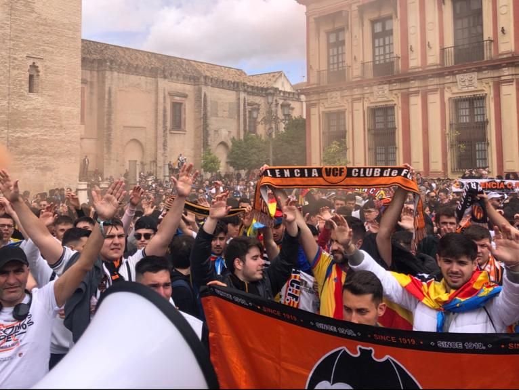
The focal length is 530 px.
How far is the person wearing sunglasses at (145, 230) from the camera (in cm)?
551.2
